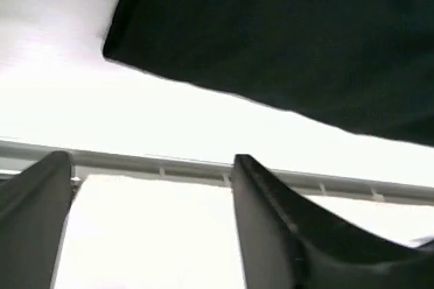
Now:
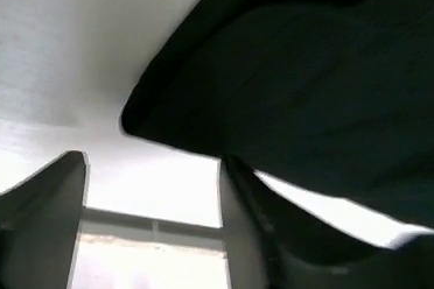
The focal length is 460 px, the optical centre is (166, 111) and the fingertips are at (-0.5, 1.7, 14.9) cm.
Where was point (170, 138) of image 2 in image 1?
[141, 62]
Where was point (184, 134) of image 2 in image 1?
[151, 58]
